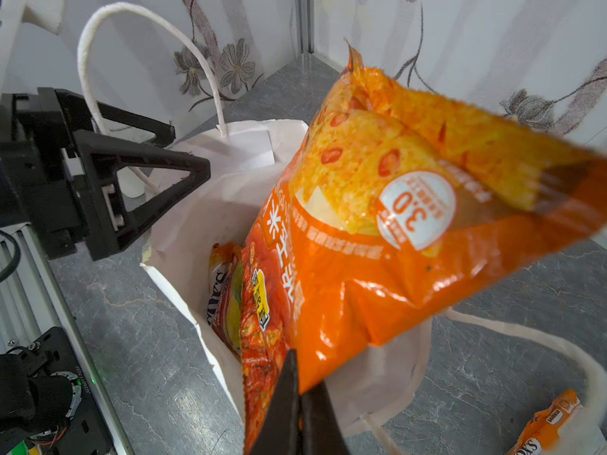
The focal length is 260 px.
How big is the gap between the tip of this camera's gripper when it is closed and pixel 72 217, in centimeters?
14.7

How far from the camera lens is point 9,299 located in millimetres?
431

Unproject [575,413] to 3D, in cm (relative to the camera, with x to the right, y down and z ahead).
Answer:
(33.0, 21.2, 32.3)

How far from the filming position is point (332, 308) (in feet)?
0.242

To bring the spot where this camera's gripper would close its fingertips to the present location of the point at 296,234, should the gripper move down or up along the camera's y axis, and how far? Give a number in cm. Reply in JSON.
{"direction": "up", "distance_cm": 4.5}

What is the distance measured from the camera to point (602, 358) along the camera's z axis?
1.212ft

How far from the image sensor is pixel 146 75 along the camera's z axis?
18.68 inches

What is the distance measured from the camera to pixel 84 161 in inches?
5.04

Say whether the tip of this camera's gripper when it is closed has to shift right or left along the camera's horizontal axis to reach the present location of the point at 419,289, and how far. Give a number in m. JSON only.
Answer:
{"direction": "right", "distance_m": 0.030}

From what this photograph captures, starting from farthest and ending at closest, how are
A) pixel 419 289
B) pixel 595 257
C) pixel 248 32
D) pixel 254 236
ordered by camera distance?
pixel 248 32 > pixel 595 257 > pixel 254 236 > pixel 419 289

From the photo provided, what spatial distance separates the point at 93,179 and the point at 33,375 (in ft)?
1.435

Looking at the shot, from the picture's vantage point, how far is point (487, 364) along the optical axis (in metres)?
0.371

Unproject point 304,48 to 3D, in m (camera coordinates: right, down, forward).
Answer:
(0.002, -0.443, 0.665)

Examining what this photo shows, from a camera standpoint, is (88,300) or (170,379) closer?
(170,379)

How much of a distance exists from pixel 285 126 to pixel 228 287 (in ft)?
0.598

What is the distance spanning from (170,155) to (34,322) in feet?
1.573

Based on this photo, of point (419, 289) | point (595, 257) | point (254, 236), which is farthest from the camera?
point (595, 257)

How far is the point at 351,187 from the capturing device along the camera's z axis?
81mm

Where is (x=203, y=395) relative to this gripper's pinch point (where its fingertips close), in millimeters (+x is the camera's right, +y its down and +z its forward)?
(-141, 178, 278)

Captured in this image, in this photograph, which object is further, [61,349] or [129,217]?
[61,349]

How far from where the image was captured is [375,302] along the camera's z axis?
0.225 feet

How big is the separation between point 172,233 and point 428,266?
0.217m

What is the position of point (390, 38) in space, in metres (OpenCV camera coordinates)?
(0.176, -0.358, 0.512)

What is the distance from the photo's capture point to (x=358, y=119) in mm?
91

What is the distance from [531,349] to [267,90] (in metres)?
0.663

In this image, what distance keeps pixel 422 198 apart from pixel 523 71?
0.504m

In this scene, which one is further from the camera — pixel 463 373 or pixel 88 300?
pixel 88 300
